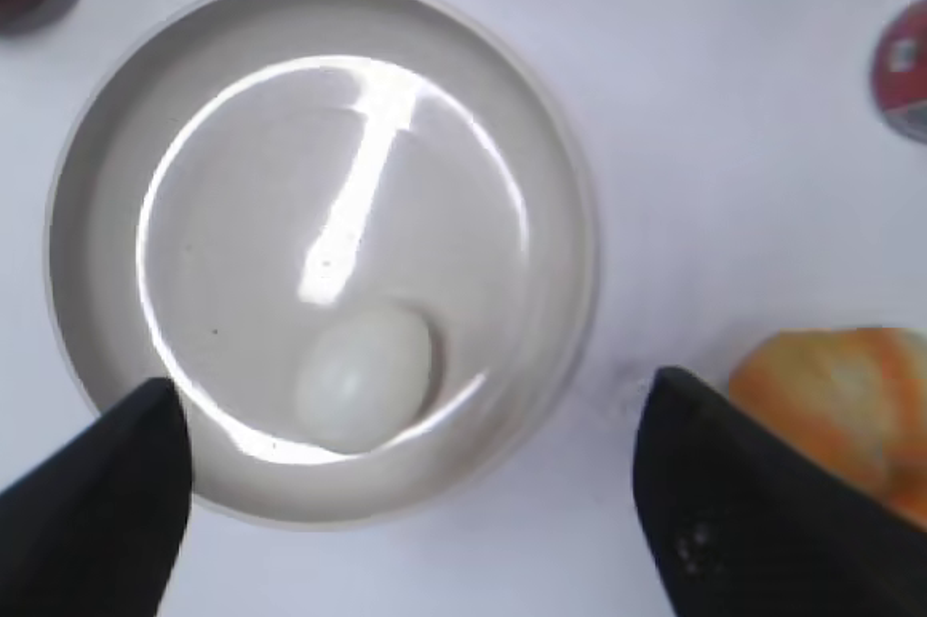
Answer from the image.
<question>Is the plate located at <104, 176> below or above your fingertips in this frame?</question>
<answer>The plate located at <104, 176> appears above the fingertips in the frame.</answer>
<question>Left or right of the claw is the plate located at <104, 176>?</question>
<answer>left</answer>
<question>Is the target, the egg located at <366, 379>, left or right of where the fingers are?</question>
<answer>I'm going with left.</answer>
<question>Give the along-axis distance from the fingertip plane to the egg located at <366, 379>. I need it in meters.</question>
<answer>Around 0.141 meters forward.</answer>
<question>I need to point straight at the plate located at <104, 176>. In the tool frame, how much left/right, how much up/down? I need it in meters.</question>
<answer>It's 0.126 meters left and 0.026 meters down.</answer>
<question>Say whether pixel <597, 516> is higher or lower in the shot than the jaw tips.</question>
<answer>In the shot, pixel <597, 516> appears lower than the jaw tips.</answer>
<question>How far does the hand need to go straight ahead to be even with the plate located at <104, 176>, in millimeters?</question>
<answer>Approx. 219 millimeters.</answer>
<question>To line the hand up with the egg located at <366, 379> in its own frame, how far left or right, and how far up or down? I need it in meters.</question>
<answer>Shift 0.016 meters left and 0.078 meters down.</answer>
